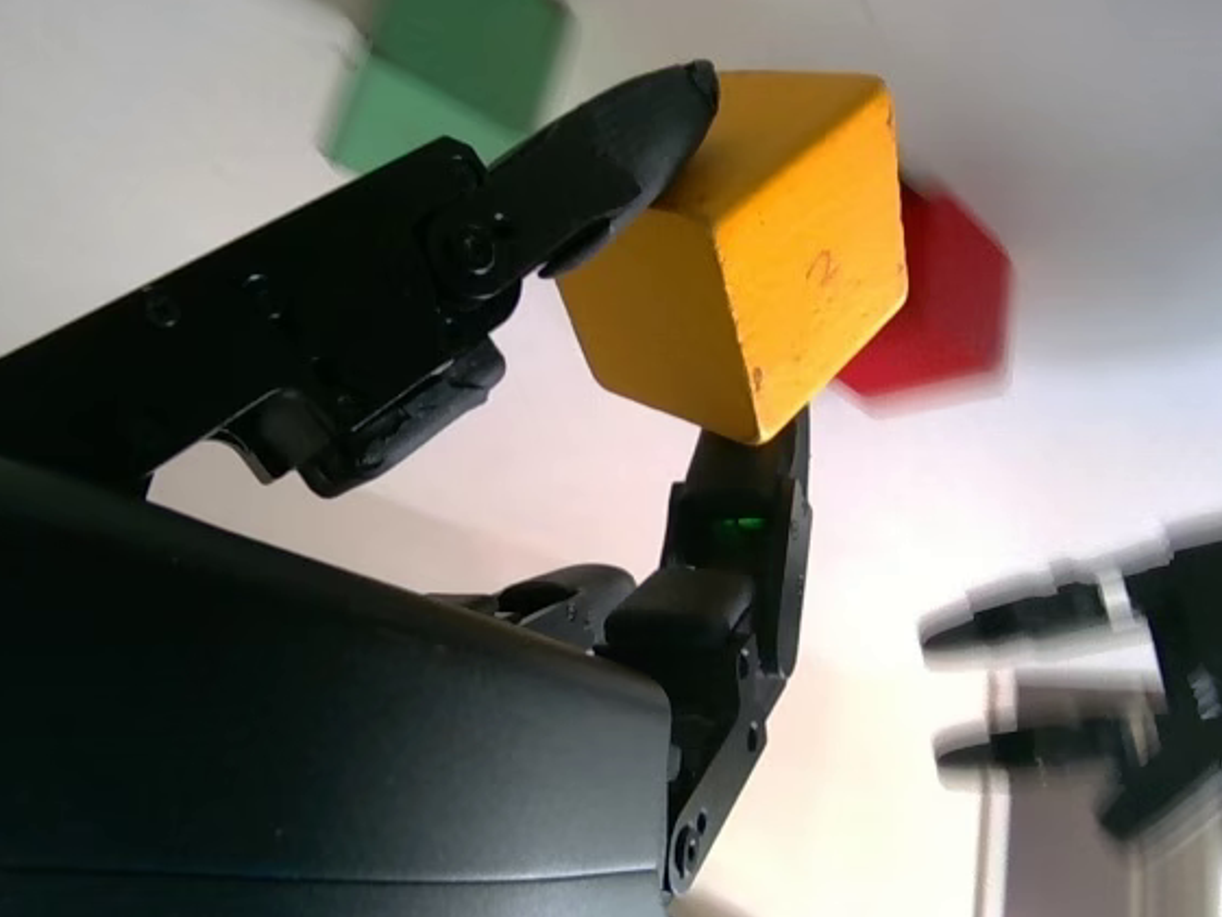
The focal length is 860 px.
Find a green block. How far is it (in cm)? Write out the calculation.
Pixel: (456, 53)
Opposite edges: (361, 38), (541, 111)
Span in pixels = √((541 − 361)² + (111 − 38)²) = 194 px
Actual span ≈ 4.5 cm
Distance from the camera = focal length × actual span ÷ span in pixels = 860 × 4.5 ÷ 194 = 19.9 cm
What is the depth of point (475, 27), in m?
0.209
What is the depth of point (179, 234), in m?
0.386
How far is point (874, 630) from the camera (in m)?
0.782
